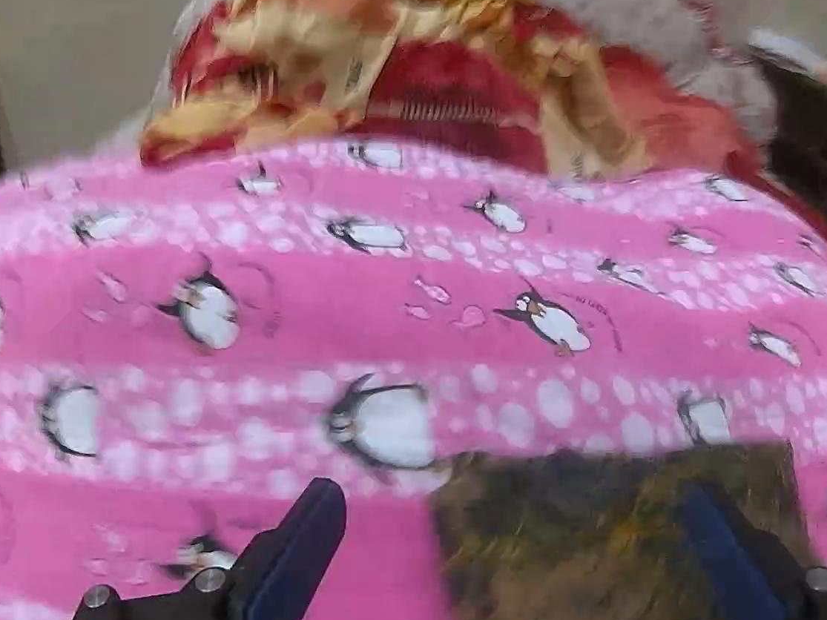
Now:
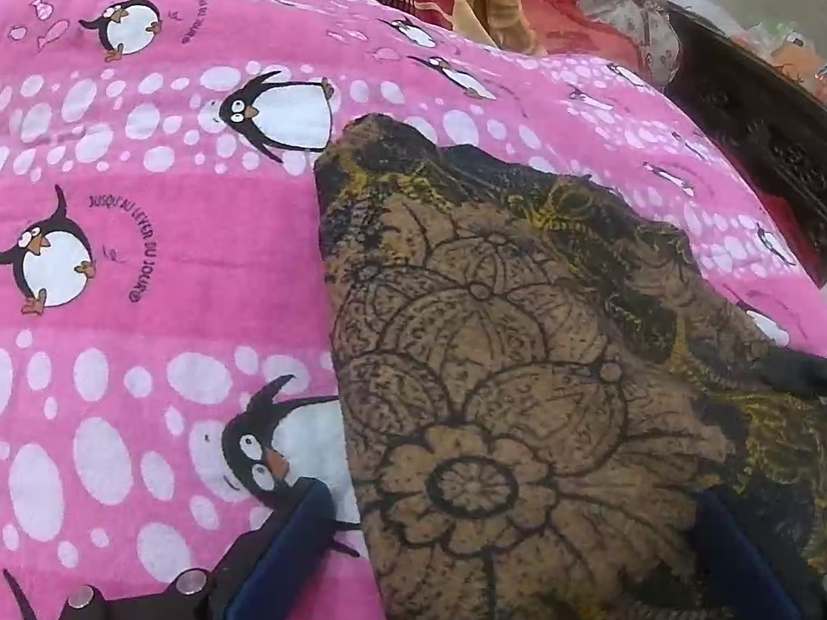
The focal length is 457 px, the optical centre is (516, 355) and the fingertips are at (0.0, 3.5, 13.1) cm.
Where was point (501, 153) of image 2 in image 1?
[596, 425]
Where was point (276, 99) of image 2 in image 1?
[375, 409]
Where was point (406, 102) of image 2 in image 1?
[498, 386]
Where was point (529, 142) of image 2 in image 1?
[623, 397]
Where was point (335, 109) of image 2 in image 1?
[433, 414]
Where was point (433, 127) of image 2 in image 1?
[528, 411]
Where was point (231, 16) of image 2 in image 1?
[306, 304]
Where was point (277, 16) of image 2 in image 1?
[353, 296]
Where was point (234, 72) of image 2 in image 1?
[327, 378]
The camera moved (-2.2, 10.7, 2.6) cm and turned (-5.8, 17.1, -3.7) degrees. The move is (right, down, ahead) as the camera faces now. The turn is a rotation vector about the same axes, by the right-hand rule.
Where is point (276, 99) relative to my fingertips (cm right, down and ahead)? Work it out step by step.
Match in image 1: (375, 409)
Lens distortion: too large to triangulate
Depth by eye ≈ 14.9 cm
Right of the camera ≈ -10.0 cm
Down from the camera ≈ -10.7 cm
Offset = (right, down, depth) − fingertips = (-10.0, -10.7, 14.9) − (0.0, 3.5, 13.1) = (-10.0, -14.2, 1.8) cm
Between the fingers? no
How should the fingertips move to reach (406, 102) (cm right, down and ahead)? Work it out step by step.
Match in image 1: (498, 386)
Lens distortion: too large to triangulate
Depth by eye ≈ 18.2 cm
Right of the camera ≈ -5.1 cm
Down from the camera ≈ -11.6 cm
Offset = (right, down, depth) − fingertips = (-5.1, -11.6, 18.2) − (0.0, 3.5, 13.1) = (-5.1, -15.1, 5.1) cm
Between the fingers? no
